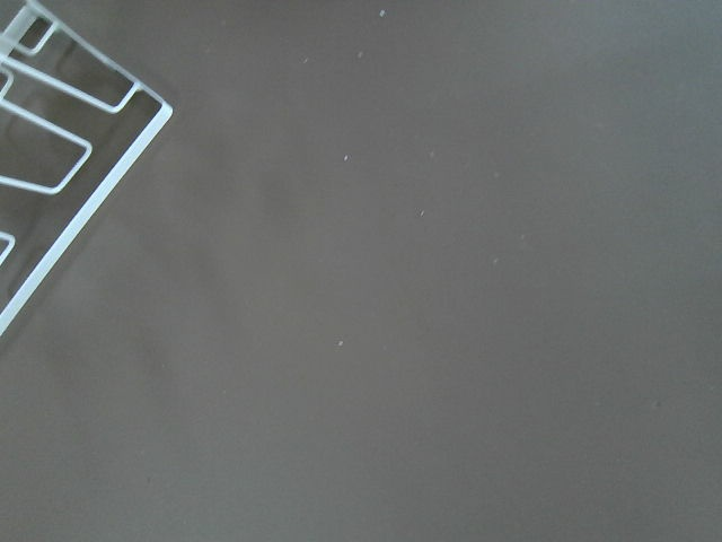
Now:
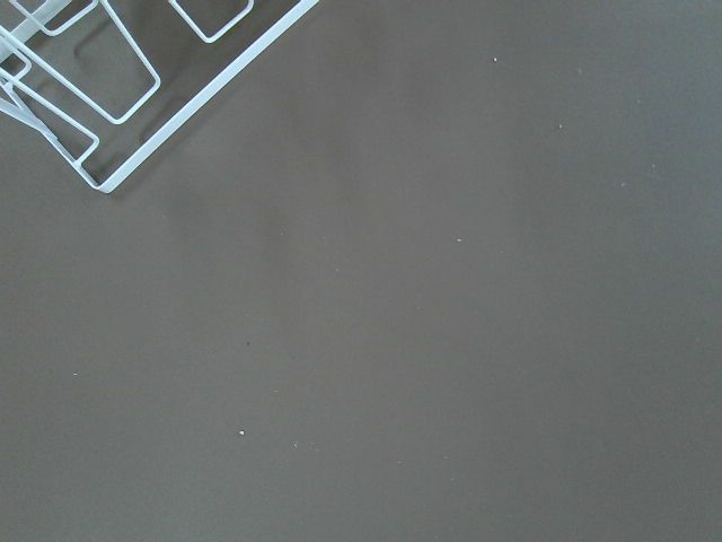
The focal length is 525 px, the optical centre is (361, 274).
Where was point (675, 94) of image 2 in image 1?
[533, 160]
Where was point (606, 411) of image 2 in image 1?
[513, 493]
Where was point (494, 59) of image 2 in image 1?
[346, 157]
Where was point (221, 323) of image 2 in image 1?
[117, 468]
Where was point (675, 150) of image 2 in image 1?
[541, 217]
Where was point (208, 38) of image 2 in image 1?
[54, 189]
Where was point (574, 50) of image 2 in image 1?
[425, 132]
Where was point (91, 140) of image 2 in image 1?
out of view
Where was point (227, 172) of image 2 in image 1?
[98, 314]
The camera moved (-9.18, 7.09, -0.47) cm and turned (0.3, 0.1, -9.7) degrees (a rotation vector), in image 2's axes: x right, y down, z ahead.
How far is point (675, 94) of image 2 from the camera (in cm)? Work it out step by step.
In image 1: (533, 160)
Lens distortion: small
With the camera's turn undone = (533, 160) rotated by (-0.3, -0.1, 9.7) degrees = (548, 193)
Disparity in x = 548 - 675 = -127 px
Pixels from centre = 548 - 361 = 187 px
Depth = (focal length · move right - pixels from centre · move ahead) / disparity = (525 · (-9.18) - 187 · (-0.47)) / (-127) = (-4819.5 - (-87.89)) / (-127) = -4731.61 / (-127) = 37.3 cm
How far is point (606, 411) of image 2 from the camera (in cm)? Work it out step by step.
In image 1: (513, 493)
Lens distortion: small
With the camera's turn undone = (513, 493) rotated by (-0.3, -0.1, 9.7) degrees = (473, 519)
Disparity in x = 473 - 606 = -133 px
Pixels from centre = 473 - 361 = 112 px
Depth = (focal length · move right - pixels from centre · move ahead) / disparity = (525 · (-9.18) - 112 · (-0.47)) / (-133) = (-4819.5 - (-52.64)) / (-133) = -4766.86 / (-133) = 35.8 cm
